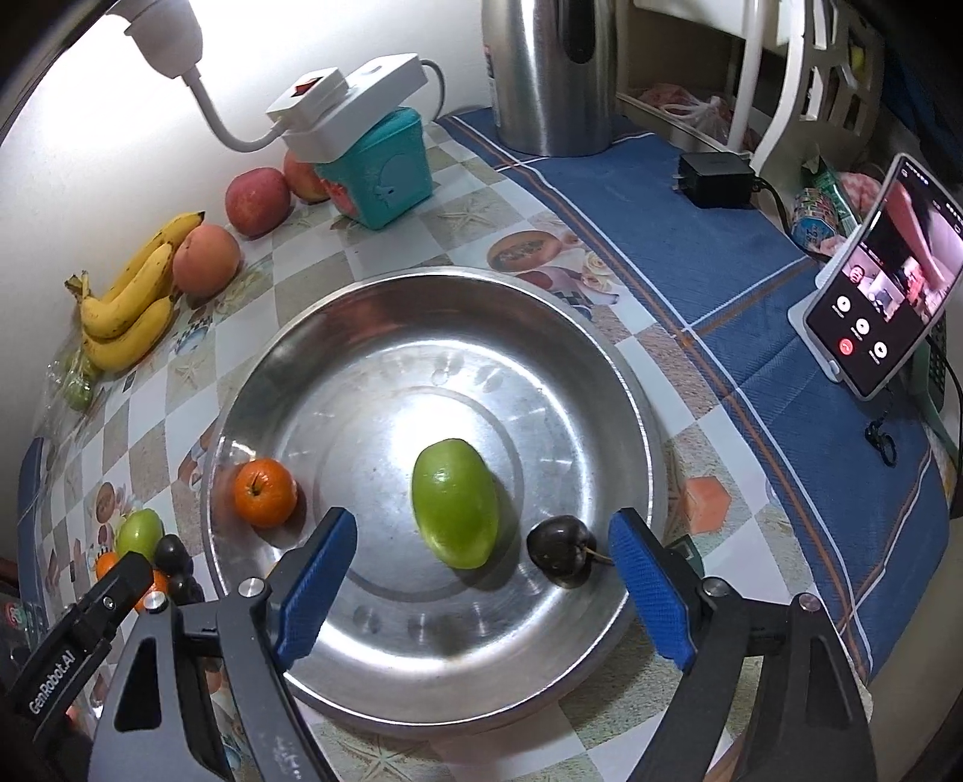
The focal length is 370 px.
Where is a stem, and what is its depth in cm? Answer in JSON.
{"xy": [599, 557], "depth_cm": 14.7}
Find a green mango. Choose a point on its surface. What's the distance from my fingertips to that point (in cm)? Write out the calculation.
Where the fingertips would meet: pixel (482, 515), depth ≈ 12.9 cm
Green mango: pixel (456, 503), depth ≈ 14.4 cm
Forward = object depth - fingertip depth = 14.4 - 12.9 = 1.5 cm
Right of the fingertips ≈ -1.0 cm
Down from the fingertips ≈ -0.1 cm
Distance = √(forward² + right² + down²) = √(1.5² + (-1.0)² + (-0.1)²) = 1.8 cm
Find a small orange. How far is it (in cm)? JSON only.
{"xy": [265, 492], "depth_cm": 16.4}
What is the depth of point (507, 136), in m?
0.296
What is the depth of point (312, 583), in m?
0.076
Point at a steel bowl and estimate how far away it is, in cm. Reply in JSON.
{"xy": [638, 397], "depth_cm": 15.1}
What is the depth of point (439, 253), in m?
0.247
